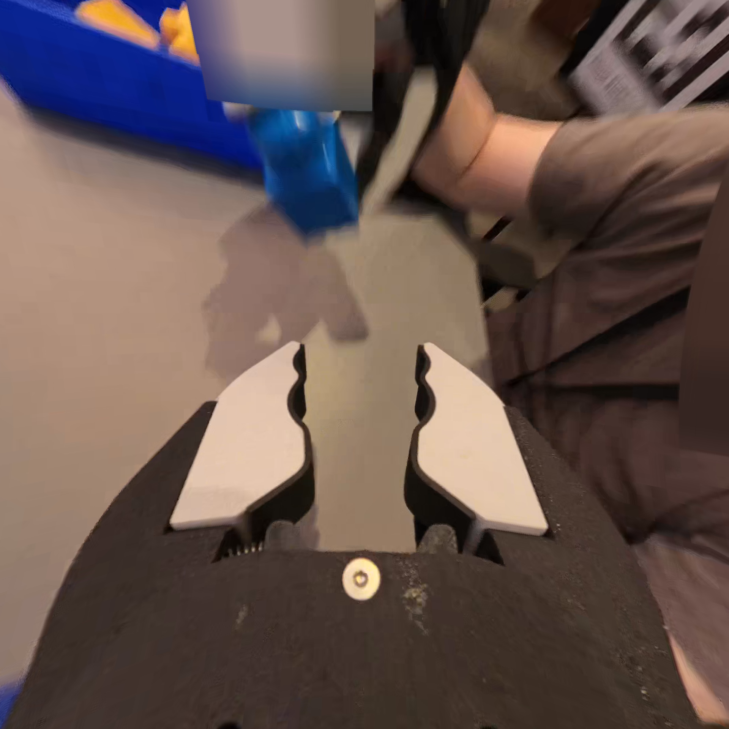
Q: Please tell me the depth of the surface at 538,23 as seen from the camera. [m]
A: 2.163
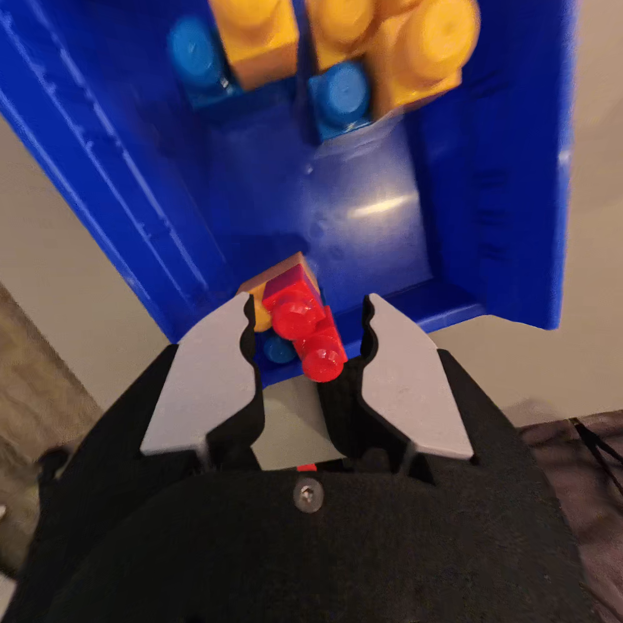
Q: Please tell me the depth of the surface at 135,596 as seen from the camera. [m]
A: 0.038
